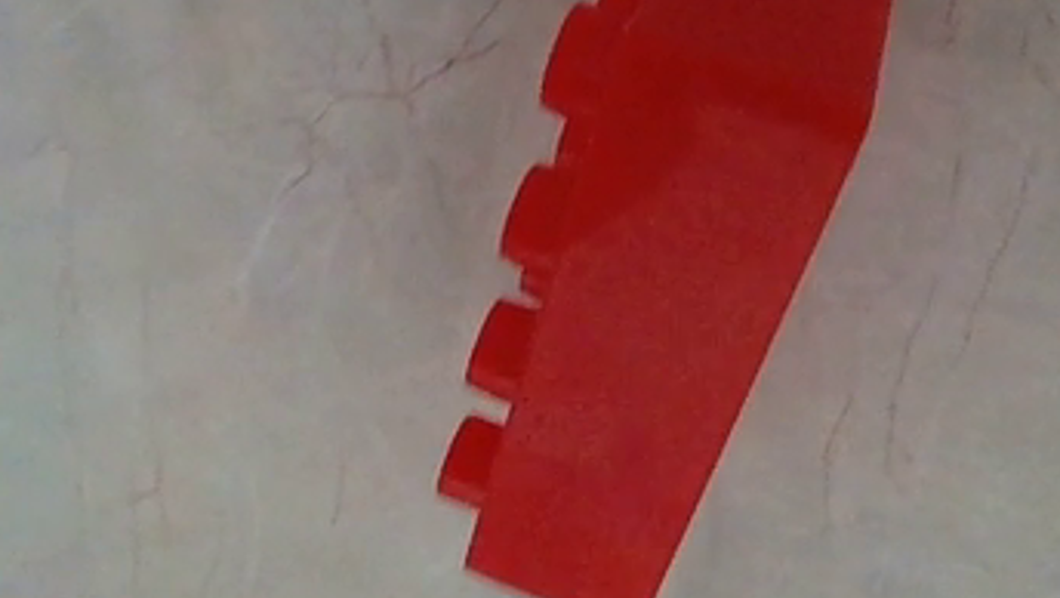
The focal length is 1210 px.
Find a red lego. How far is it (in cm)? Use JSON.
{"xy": [713, 90], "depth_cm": 8.9}
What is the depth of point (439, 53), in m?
0.129
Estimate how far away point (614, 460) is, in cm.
10.9
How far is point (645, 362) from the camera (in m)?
0.102
